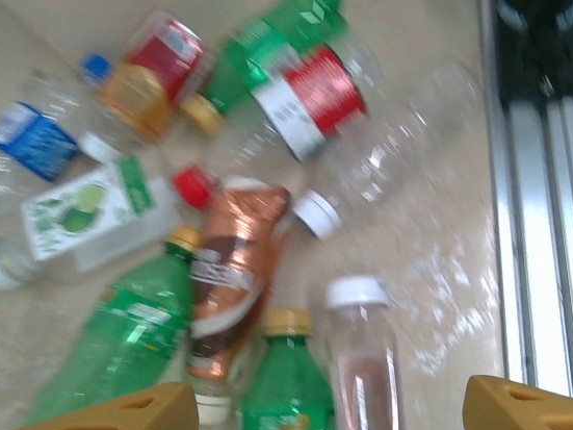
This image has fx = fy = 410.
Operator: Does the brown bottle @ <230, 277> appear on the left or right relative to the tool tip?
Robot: left
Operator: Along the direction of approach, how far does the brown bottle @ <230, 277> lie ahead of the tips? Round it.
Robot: approx. 6 in
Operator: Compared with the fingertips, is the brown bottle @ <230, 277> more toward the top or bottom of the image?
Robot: top
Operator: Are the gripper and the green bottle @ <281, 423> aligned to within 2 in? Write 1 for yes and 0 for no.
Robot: 0
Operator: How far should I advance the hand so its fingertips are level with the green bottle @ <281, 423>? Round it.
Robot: approx. 4 in
